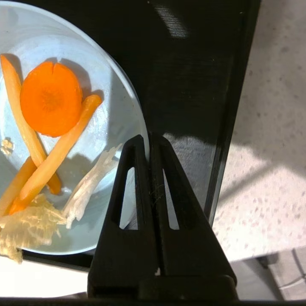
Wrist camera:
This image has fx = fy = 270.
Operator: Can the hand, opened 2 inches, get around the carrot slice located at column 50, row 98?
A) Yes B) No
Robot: A
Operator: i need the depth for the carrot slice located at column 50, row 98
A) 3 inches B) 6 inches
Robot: B
